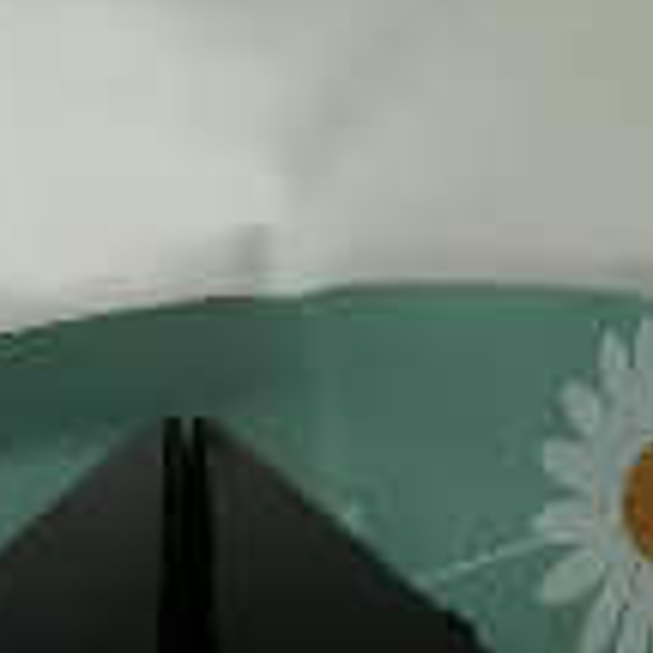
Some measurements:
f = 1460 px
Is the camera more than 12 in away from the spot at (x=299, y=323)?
yes
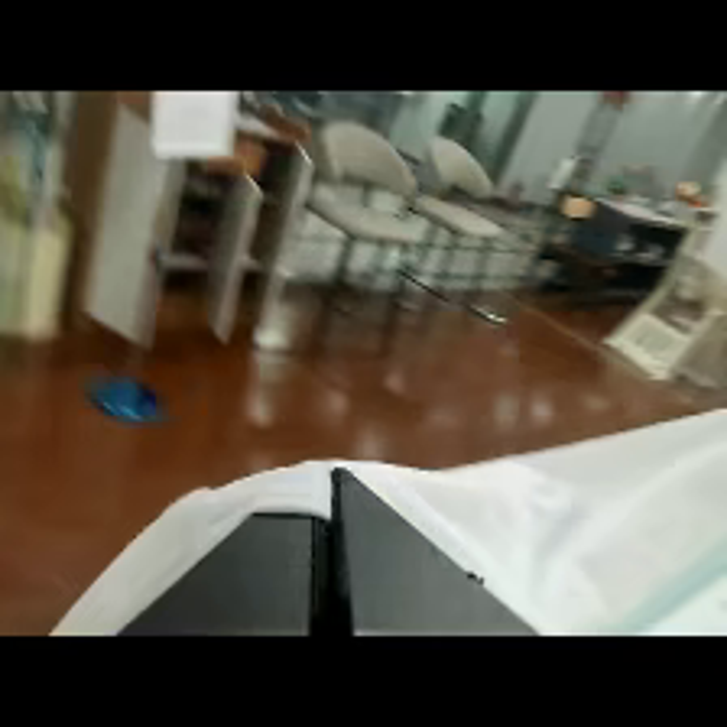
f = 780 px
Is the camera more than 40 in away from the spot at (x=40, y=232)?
yes
